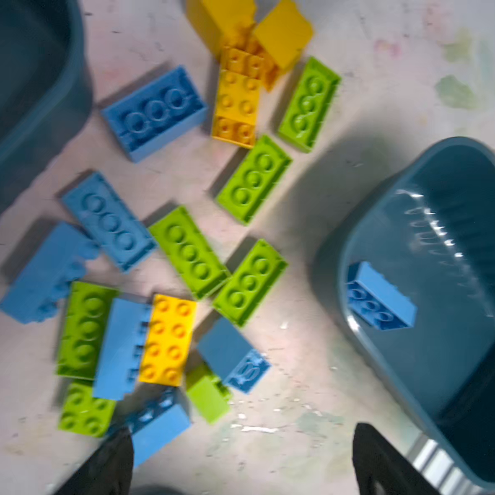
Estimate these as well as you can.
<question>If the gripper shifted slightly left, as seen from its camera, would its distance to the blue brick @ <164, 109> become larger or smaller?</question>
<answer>smaller</answer>
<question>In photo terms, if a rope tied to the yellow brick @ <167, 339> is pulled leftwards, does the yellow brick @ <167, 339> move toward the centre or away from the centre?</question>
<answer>away from the centre</answer>
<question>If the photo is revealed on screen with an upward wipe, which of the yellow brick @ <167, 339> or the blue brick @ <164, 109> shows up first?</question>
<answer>the yellow brick</answer>
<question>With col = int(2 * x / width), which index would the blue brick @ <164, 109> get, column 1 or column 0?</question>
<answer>column 0</answer>
